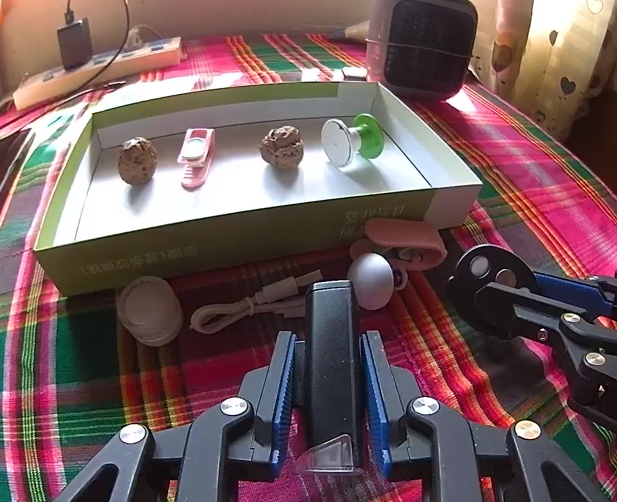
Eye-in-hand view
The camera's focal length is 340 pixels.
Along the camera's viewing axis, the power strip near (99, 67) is thirty-two centimetres out.
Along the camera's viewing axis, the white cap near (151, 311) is thirteen centimetres out.
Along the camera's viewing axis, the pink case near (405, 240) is sixteen centimetres out.
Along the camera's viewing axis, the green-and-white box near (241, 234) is fifteen centimetres out.
